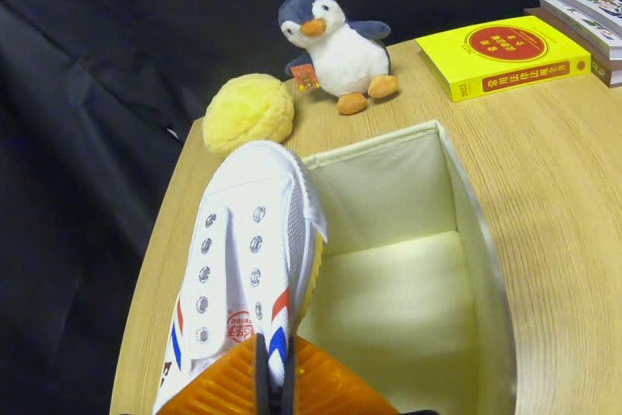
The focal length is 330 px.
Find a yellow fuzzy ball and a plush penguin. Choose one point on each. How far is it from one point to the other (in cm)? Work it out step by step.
Yellow fuzzy ball: pixel (248, 113), depth ≈ 46.7 cm
Plush penguin: pixel (338, 53), depth ≈ 43.1 cm
Gap in the image plane ≈ 16.7 cm
Depth gap = 46.7 − 43.1 = 3.6 cm
Distance = √(gap in the image plane² + depth gap²) = √(16.7² + 3.6²) = 17.1 cm
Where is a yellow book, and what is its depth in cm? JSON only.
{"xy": [504, 58], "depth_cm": 34.9}
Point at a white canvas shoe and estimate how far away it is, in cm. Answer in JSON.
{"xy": [243, 251], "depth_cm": 16.1}
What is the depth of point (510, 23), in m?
0.387
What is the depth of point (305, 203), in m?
0.160
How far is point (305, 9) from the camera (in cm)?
38.5
